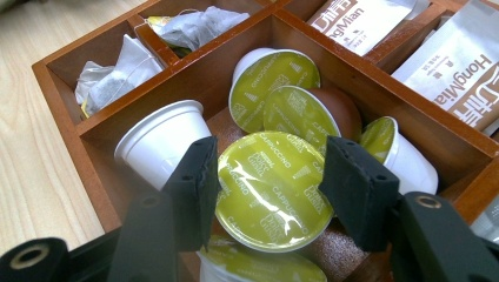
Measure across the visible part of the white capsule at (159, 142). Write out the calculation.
True size: about 4.7 cm
Edge pixels: (134, 170), (198, 101)
Apparent size = sqrt((198 - 134)^2 + (170 - 101)^2) = 94 px
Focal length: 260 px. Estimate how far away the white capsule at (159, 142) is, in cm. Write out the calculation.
Distance = focal length * true size / apparent size = 260 * 4.7 / 94 = 13.0 cm
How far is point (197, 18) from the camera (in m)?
0.148
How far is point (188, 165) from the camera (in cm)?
7.8
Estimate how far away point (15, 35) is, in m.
0.252
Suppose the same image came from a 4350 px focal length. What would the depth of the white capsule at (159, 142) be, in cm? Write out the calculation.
Distance = focal length * true size / apparent size = 4350 * 4.7 / 94 = 217.5 cm
